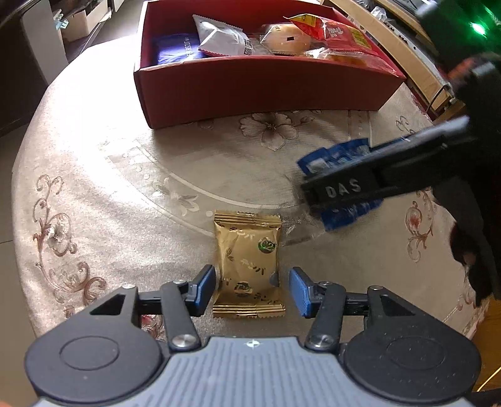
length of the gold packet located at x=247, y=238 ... 6.6cm
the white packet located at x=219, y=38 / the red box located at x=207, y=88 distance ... 6.3cm
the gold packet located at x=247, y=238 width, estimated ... 3.7cm
